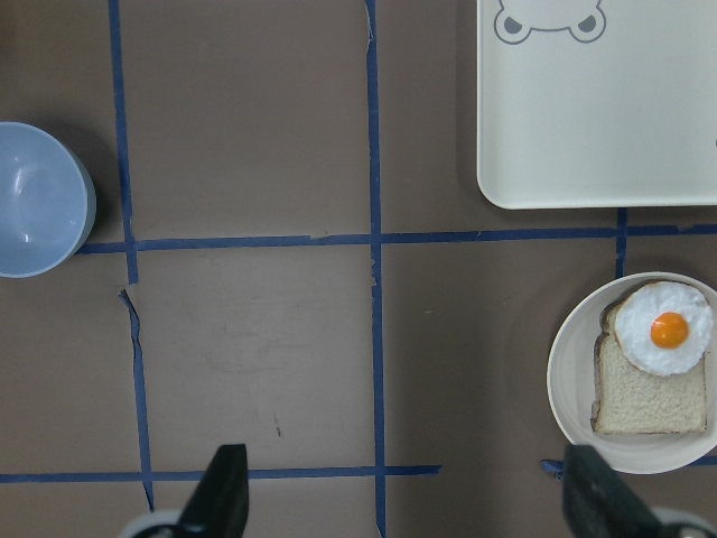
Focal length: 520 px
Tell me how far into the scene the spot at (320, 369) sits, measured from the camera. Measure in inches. Roughly 20.5in.
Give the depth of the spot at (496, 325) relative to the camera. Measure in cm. About 51.6cm from the camera.
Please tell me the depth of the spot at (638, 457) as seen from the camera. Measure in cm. I'd say 51.3cm.
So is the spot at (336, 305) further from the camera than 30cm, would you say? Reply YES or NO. YES
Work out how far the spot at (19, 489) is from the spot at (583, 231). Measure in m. Close to 0.629m.
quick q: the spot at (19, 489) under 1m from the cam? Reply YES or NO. YES
